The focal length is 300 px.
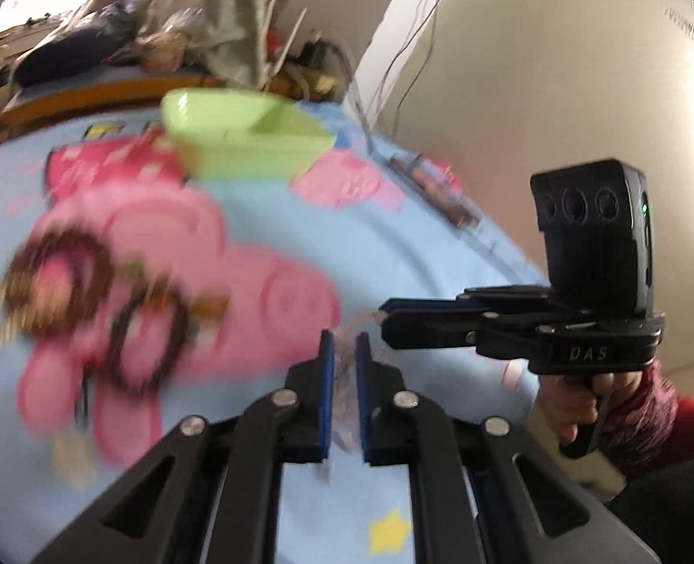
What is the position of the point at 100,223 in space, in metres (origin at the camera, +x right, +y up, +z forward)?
(-0.185, 0.042, 0.162)

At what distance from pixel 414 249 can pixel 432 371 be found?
138mm

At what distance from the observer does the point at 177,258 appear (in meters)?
0.176

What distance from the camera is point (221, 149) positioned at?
8.31 inches

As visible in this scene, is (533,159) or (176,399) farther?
(533,159)

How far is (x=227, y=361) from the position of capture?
0.148m

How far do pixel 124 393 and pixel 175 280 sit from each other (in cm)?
8.0

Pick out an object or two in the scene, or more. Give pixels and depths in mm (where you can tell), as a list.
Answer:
- clear beaded bracelet [346,368]
- green plastic tub [241,137]
- blue cartoon-print bedsheet [386,257]: 269 mm

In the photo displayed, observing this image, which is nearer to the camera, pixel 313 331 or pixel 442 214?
pixel 313 331

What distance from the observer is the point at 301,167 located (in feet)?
0.938

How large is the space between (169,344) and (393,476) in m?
0.144

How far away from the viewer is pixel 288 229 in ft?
0.788

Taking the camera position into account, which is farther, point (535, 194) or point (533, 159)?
point (533, 159)

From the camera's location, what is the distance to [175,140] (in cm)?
19.2

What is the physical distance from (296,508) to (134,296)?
0.148 m

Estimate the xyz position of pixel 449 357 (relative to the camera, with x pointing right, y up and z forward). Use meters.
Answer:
(0.081, -0.060, 0.218)

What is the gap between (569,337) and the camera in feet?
0.296

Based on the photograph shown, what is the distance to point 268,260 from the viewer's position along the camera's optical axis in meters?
0.209
